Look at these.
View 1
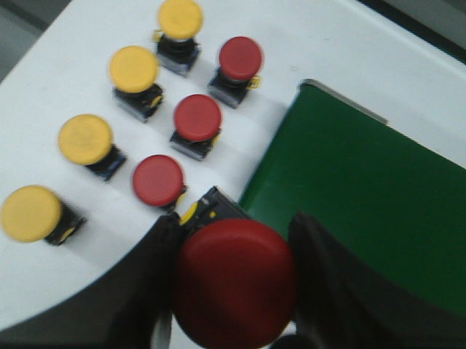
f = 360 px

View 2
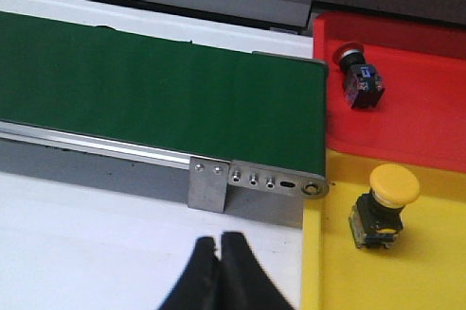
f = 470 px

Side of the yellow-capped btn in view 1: left.
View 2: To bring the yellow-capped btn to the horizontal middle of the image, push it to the left.
